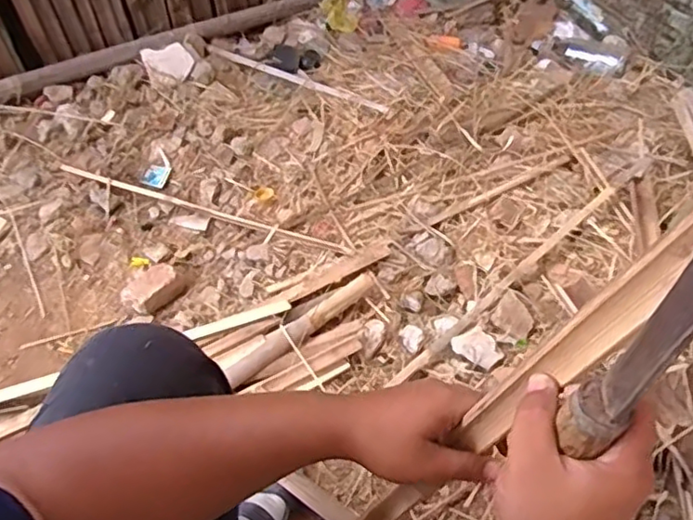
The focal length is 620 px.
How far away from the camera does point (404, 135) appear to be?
4.415 ft

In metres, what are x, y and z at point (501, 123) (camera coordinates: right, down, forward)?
(0.336, -0.298, 1.367)

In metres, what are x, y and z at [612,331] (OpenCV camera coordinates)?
(0.149, 0.040, 0.349)

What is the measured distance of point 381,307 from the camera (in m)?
1.097

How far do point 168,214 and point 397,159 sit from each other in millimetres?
495

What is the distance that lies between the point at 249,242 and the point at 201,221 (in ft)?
0.427

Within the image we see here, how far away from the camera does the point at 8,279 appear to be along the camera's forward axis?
120.9cm

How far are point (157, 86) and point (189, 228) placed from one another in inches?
17.43

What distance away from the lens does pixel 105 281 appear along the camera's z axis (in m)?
1.196

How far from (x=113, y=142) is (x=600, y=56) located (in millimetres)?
1194

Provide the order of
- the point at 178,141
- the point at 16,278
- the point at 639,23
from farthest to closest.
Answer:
the point at 639,23 → the point at 178,141 → the point at 16,278

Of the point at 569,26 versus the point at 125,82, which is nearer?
the point at 125,82

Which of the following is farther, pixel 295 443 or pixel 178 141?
pixel 178 141

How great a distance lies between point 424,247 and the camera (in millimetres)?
1163

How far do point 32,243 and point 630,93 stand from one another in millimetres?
1338

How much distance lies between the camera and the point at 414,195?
4.115 ft

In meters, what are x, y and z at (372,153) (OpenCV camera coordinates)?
(0.056, -0.226, 1.327)

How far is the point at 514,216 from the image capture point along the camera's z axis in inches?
47.59

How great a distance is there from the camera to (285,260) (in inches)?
45.99

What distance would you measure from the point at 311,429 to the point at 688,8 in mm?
1443

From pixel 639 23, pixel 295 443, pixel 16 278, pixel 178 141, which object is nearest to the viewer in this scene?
pixel 295 443

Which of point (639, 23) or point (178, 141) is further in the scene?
point (639, 23)

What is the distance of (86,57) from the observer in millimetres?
1507
